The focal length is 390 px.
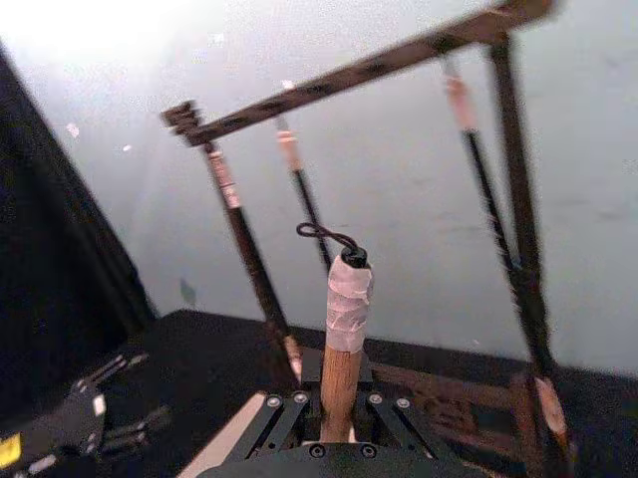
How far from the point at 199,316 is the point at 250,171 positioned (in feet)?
1.37

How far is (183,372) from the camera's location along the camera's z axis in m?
0.65

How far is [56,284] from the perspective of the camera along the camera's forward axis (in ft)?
2.92

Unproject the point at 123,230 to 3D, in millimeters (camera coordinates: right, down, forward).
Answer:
(-458, -21, 924)

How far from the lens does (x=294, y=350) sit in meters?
0.39

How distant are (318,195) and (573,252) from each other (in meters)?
0.29

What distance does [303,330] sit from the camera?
659mm

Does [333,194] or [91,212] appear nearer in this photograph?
[333,194]

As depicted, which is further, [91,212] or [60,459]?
[91,212]

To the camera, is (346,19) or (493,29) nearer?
(493,29)

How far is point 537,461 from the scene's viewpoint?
0.25m

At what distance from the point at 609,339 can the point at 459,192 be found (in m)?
0.20

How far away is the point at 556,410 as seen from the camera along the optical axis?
23.2 centimetres

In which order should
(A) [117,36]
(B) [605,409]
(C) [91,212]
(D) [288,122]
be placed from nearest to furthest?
(B) [605,409]
(D) [288,122]
(A) [117,36]
(C) [91,212]

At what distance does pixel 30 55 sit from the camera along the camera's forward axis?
2.601 feet

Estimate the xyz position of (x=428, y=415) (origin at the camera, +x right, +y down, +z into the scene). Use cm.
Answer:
(9.3, 14.7, 32.5)

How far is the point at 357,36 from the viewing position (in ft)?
1.25

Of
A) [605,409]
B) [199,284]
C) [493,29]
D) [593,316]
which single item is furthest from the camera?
[199,284]

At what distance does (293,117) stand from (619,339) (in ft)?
1.34

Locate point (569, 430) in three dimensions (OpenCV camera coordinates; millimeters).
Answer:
(222, 168, 341)

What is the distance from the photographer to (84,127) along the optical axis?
80.1 centimetres

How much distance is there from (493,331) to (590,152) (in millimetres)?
218

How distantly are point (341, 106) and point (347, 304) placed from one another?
0.35 metres
